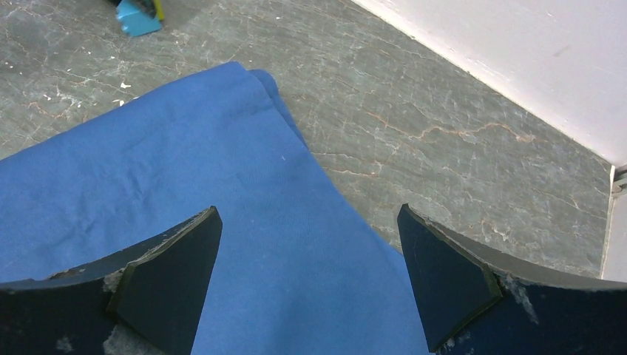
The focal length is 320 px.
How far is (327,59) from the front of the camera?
1.489 feet

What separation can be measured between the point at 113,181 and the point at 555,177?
0.537 metres

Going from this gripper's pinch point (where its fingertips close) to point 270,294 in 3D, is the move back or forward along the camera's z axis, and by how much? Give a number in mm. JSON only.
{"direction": "forward", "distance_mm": 92}

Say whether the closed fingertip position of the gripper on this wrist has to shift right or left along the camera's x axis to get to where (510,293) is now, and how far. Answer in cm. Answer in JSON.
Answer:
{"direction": "right", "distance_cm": 4.3}

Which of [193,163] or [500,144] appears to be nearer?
[193,163]

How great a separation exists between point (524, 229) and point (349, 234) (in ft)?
0.884

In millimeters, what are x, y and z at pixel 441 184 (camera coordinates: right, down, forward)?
(164, 7, 402)

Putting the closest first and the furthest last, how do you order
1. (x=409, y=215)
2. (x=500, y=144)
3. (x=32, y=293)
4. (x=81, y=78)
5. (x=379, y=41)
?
(x=32, y=293) → (x=409, y=215) → (x=81, y=78) → (x=500, y=144) → (x=379, y=41)

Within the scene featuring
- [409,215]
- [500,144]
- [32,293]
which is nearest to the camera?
[32,293]

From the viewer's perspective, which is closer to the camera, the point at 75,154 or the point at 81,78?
the point at 75,154

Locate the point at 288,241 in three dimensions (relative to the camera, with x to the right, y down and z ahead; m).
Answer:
(-0.019, 0.050, 0.257)

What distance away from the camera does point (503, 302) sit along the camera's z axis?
6.8 centimetres

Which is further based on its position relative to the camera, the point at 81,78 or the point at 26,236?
the point at 81,78

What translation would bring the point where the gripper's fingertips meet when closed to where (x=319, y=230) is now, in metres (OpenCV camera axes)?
(0.007, 0.026, 0.115)

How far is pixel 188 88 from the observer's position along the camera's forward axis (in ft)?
0.950

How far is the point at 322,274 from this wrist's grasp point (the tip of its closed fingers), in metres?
0.117

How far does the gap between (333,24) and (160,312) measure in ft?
1.605

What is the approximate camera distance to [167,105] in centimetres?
28.0

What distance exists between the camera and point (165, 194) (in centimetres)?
25.7

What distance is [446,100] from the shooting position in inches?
18.32

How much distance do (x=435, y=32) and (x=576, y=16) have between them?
0.177 metres

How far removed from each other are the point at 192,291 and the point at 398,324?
0.184 m

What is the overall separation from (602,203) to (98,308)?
1.928 ft

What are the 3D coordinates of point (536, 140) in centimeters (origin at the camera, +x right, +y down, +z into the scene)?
(33.3, -5.7, 47.0)

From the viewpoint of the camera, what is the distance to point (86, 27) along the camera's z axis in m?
0.396

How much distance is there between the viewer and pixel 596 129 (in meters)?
0.479

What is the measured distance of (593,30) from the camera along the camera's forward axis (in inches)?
15.76
